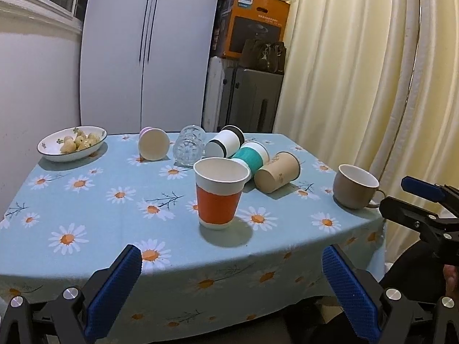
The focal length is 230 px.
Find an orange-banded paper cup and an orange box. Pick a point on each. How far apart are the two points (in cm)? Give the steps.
Orange-banded paper cup: pixel (220, 191), depth ≈ 29.2 cm
Orange box: pixel (249, 14), depth ≈ 120.6 cm
Difference across the image ≈ 117.6 cm
Depth difference = 120.6 - 29.2 = 91.4 cm
Total distance = √(difference across the image² + depth difference²) = √(117.6² + 91.4²) = 148.9 cm
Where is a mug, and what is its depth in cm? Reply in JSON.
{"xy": [354, 185], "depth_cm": 40.2}
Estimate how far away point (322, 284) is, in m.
0.472
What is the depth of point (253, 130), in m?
1.459
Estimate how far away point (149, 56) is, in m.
1.379
